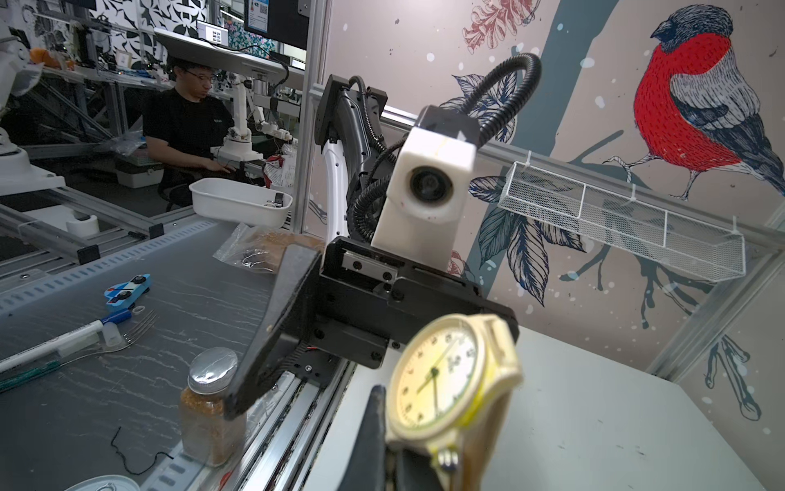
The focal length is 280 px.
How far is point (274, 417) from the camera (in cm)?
36.5
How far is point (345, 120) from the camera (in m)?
0.390
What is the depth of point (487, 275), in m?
0.740
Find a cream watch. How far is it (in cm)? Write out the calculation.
Position in the image: (456, 375)
Endpoints: (394, 371), (504, 416)
Apparent size = sqrt((504 - 394)^2 + (416 - 371)^2) = 119 px
Actual size ≈ 3.0 cm
Distance from the camera = focal length * actual size / apparent size = 280 * 3.0 / 119 = 7.1 cm
